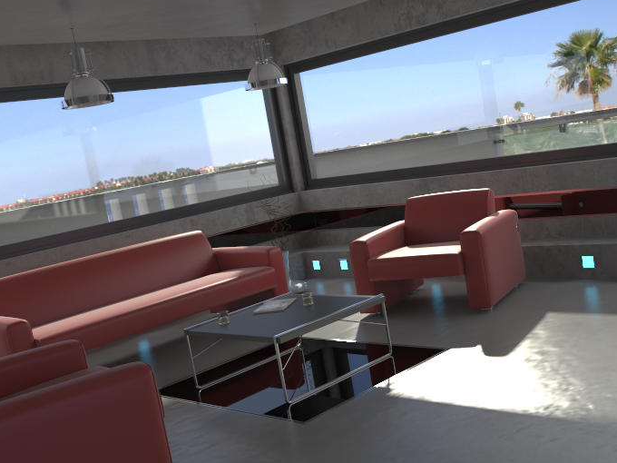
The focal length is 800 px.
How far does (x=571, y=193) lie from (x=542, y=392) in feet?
10.8

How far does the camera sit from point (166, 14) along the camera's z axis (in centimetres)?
609

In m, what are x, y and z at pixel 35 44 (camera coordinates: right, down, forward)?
(-2.49, -1.70, 7.50)

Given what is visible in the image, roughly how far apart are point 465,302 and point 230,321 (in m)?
2.20

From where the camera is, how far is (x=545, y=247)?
7.03m

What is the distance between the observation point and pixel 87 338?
5857 mm

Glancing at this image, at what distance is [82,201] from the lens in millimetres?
7898

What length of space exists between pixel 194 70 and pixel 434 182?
2826 mm

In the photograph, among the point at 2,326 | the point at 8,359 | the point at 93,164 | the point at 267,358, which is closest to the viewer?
the point at 8,359

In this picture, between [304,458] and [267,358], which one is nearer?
[304,458]

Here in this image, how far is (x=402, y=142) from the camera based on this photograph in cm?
866

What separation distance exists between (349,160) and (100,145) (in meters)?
2.80

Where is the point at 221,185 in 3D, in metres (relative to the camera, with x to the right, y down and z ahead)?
(-0.97, -0.51, 9.08)

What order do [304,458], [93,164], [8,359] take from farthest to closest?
[93,164], [8,359], [304,458]

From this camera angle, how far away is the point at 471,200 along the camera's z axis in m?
7.00

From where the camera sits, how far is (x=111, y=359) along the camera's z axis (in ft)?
22.6

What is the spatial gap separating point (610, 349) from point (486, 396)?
0.98m

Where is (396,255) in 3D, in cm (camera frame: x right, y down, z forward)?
(71, 20, 653)

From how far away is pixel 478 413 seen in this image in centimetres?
418

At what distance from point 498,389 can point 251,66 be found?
5780 mm

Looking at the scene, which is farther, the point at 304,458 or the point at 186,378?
the point at 186,378

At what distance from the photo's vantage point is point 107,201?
26.5ft

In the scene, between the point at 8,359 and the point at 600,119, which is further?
the point at 600,119
